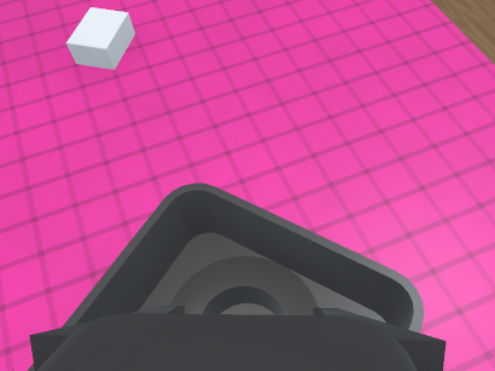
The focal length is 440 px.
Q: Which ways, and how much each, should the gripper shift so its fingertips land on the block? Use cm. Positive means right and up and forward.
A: [-8.8, 10.7, 12.0]
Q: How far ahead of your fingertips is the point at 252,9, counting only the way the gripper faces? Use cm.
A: 16.3
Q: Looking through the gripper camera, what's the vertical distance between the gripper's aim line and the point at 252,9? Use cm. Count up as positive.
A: 13.0
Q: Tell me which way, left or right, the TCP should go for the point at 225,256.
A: left
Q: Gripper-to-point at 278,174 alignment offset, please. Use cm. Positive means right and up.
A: [1.0, 3.8]
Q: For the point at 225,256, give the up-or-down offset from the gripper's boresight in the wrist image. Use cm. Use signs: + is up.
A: 0.7
